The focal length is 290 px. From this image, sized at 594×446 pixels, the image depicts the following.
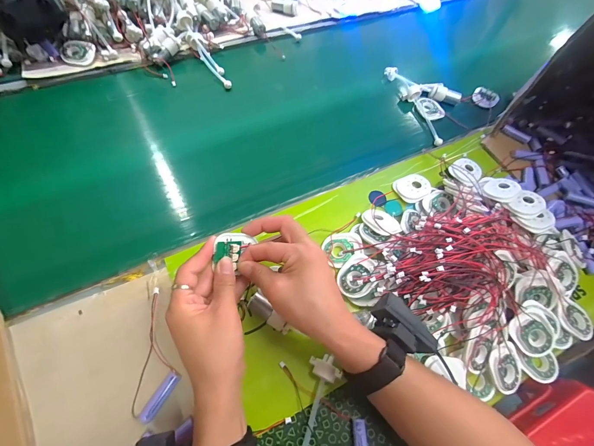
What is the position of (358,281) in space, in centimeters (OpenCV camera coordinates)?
(7.9, 7.5, 38.0)

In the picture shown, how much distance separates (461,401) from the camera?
0.29 m

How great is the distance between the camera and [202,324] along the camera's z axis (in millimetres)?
274

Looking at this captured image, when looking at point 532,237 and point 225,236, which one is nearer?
point 225,236

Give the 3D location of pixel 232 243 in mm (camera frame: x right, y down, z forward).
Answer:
(-72, 23, 327)

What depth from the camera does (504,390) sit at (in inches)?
13.75

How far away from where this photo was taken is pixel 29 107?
0.74m

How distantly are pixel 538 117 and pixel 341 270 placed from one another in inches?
20.39

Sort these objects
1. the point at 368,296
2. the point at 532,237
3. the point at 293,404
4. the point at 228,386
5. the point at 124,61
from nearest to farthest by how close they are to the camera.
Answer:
the point at 228,386 < the point at 293,404 < the point at 368,296 < the point at 532,237 < the point at 124,61

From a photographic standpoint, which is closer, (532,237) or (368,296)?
(368,296)

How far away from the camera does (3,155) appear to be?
72.5cm

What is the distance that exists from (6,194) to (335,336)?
35.98 inches

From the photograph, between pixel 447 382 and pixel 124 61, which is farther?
pixel 124 61

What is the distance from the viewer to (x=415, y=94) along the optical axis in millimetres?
599

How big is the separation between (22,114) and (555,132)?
117.7 cm

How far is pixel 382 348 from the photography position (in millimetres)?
285

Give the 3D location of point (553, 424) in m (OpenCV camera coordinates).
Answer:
(0.514, 0.403, 0.590)

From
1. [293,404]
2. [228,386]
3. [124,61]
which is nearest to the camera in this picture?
[228,386]

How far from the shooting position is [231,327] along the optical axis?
0.28 meters

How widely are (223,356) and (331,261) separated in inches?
7.62

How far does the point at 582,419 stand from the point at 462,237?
572mm

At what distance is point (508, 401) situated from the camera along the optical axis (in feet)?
3.33

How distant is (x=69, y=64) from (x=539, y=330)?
33.84 inches
